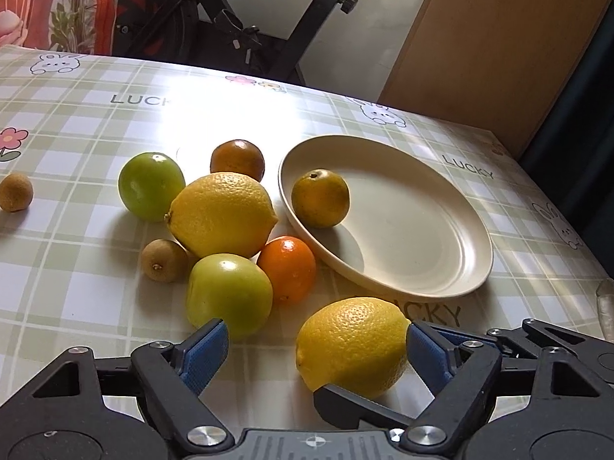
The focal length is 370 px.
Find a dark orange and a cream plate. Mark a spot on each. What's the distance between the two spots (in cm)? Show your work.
Dark orange: pixel (238, 160), depth ≈ 26.2 cm
Cream plate: pixel (429, 260), depth ≈ 29.8 cm
Difference in the image plane ≈ 16.7 cm
Depth difference = 29.8 − 26.2 = 3.6 cm
Total distance = √(difference in the image plane² + depth difference²) = √(16.7² + 3.6²) = 17.1 cm
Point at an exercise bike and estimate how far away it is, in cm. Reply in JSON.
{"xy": [234, 26], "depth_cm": 78.9}
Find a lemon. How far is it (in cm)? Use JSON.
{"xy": [354, 345], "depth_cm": 16.4}
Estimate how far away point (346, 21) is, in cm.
117.8
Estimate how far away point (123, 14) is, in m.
0.971
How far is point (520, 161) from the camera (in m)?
0.674
